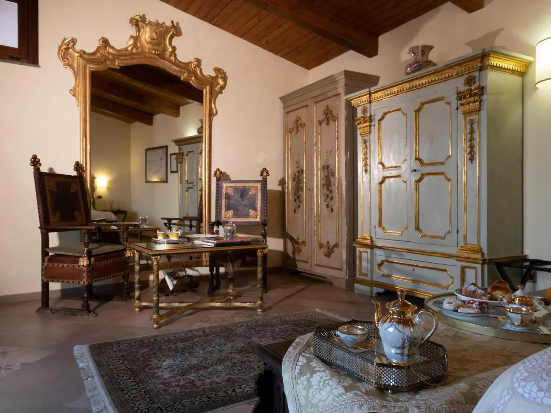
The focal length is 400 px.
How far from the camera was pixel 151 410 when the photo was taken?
172 cm

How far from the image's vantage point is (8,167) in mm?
3682

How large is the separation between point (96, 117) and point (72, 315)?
2.02 metres

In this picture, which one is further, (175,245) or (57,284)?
(57,284)

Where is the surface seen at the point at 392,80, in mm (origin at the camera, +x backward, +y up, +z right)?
(-3676, 1137, 1056)

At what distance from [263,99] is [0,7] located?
9.51ft

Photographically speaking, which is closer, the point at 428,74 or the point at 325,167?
the point at 428,74

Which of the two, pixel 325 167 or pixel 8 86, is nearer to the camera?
pixel 8 86

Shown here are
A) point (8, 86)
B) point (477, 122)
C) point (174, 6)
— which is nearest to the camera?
point (477, 122)

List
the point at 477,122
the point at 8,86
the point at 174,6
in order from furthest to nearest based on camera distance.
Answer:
the point at 174,6 > the point at 8,86 > the point at 477,122

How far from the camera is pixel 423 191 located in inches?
137

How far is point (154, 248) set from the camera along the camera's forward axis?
292 cm

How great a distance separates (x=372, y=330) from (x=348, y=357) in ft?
0.76

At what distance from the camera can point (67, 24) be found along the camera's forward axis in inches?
156

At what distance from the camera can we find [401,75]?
4.32 m

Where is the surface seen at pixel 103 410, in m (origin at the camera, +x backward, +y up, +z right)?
(-1.71, -0.88, -0.74)

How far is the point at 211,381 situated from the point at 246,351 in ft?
1.42

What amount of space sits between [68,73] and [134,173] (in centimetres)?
117

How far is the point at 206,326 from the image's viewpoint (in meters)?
2.95

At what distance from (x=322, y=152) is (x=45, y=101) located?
2925mm

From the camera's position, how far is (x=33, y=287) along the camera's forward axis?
381 cm

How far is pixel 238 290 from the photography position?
4248 mm

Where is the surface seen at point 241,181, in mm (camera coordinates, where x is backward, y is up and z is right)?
(-4475, 275, -376)
